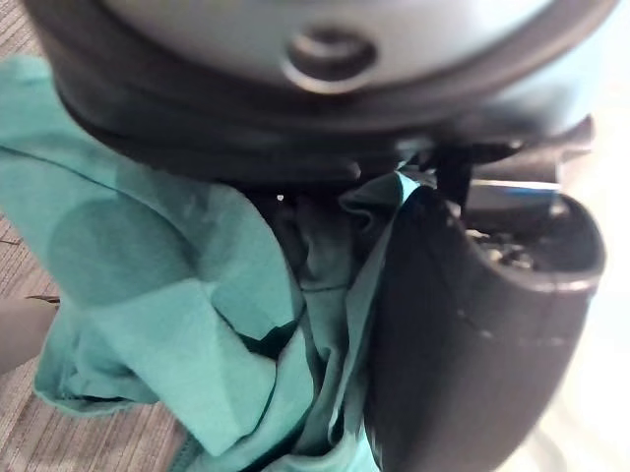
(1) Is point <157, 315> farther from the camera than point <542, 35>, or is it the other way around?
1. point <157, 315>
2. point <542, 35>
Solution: 1.
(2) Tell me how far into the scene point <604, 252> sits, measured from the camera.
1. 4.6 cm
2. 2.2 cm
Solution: 1.
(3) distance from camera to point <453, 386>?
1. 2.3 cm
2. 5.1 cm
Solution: 2.
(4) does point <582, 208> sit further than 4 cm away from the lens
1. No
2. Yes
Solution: 2.
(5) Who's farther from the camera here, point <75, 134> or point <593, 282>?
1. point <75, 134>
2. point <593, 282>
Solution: 1.
